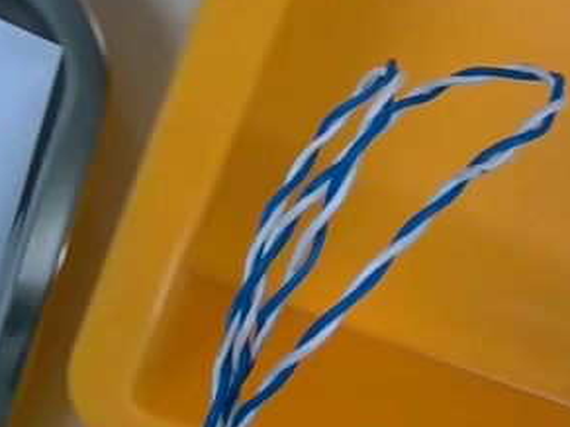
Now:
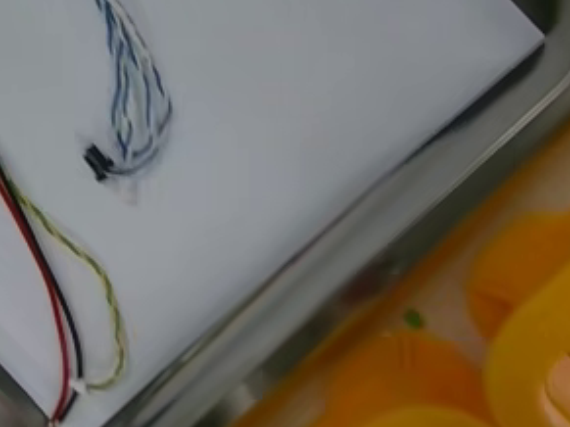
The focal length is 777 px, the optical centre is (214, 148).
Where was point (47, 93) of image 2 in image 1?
out of view
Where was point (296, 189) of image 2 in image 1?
out of view
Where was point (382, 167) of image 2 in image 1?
[9, 208]
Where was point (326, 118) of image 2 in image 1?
out of view
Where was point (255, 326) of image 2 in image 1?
out of view
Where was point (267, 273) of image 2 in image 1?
out of view
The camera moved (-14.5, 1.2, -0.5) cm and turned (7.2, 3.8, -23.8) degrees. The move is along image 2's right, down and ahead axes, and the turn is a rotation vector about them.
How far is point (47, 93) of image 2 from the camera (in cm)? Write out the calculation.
In image 1: out of view, so can't triangulate
Depth by eye ≈ 26.0 cm
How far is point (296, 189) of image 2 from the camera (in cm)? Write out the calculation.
In image 1: out of view, so can't triangulate
Depth by eye ≈ 25.4 cm
